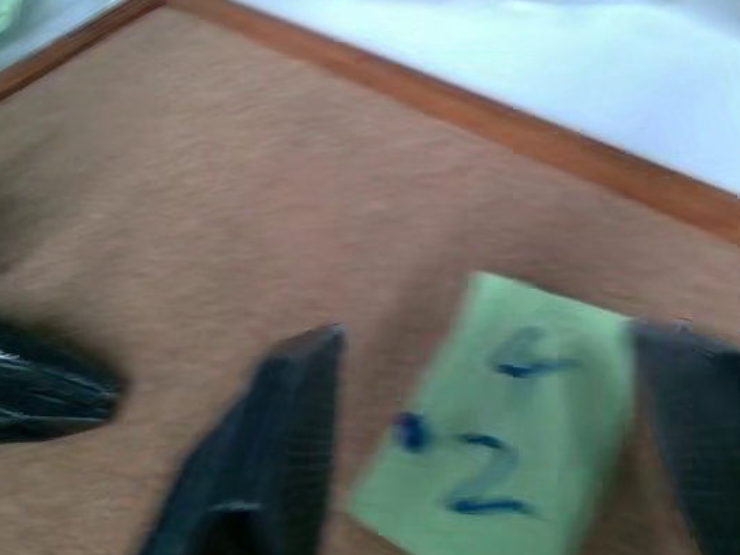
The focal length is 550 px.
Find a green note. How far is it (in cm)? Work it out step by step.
Pixel: (522, 402)
Edge pixels: (413, 401), (605, 483)
Size in the image = sqrt((605 - 413)^2 + (483 - 401)^2) = 209 px
True size: about 5.4 cm
Depth = focal length * true size / size in the image = 550 * 5.4 / 209 = 14.2 cm
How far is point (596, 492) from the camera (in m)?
0.14
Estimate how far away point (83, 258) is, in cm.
19.4
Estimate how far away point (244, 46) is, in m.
0.27
